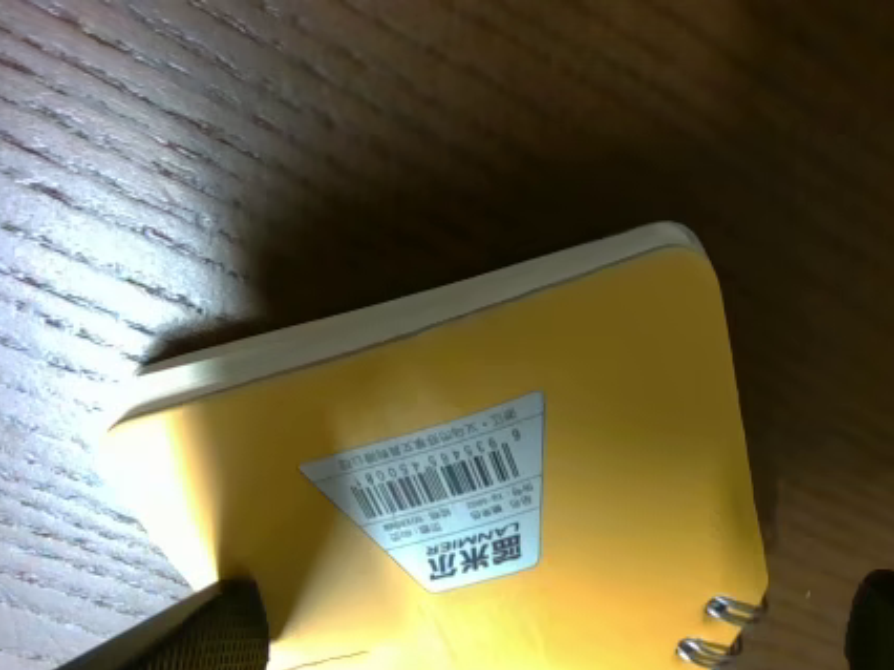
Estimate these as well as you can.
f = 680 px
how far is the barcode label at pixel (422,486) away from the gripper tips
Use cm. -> Around 2.7cm to the barcode label at pixel (422,486).
